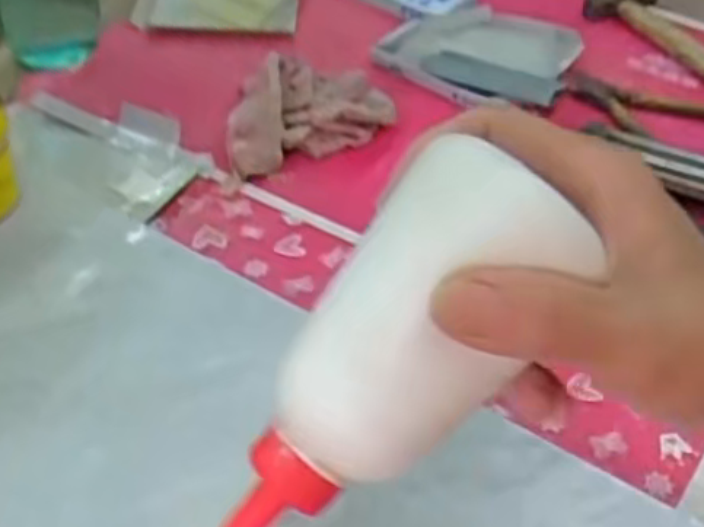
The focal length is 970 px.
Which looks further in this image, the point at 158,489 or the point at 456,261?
the point at 158,489

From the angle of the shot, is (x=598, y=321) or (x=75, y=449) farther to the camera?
(x=75, y=449)

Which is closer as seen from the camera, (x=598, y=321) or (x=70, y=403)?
(x=598, y=321)

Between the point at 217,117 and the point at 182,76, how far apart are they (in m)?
0.049

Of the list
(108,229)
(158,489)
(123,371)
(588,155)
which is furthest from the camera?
(108,229)

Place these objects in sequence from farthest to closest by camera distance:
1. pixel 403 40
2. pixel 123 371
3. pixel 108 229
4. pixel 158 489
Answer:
pixel 403 40 → pixel 108 229 → pixel 123 371 → pixel 158 489

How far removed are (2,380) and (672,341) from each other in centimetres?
35.3

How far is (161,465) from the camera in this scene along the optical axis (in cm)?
46.1

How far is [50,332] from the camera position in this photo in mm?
520

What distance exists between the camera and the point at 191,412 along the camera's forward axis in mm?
489

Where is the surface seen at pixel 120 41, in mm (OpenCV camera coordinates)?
(-190, -182, 788)

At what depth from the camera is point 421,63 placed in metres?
0.751

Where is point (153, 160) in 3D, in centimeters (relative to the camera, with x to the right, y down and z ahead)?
(-13.6, -7.1, 66.1)

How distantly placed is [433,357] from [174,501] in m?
0.230

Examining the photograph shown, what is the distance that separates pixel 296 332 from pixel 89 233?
0.143 m

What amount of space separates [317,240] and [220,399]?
0.506 ft

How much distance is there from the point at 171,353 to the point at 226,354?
3.0 centimetres

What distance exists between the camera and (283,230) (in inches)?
24.67

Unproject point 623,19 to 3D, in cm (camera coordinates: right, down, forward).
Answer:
(23.4, -21.1, 84.4)

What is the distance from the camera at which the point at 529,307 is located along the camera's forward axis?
25.9cm

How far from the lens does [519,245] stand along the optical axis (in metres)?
0.266

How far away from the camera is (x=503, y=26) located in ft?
2.644

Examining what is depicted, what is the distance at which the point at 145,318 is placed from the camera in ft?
1.732
